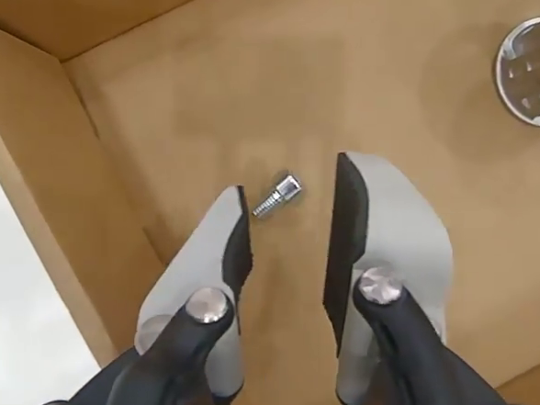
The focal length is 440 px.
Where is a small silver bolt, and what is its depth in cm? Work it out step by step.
Location: (286, 187)
Endpoints: (258, 218), (297, 179)
Span in pixels = √((297 − 258)² + (218 − 179)²) = 55 px
Actual span ≈ 2.1 cm
Distance = focal length × actual span ÷ span in pixels = 440 × 2.1 ÷ 55 = 16.8 cm
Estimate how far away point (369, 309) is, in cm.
8.0
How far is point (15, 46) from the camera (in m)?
0.13
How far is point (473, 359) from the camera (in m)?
0.18
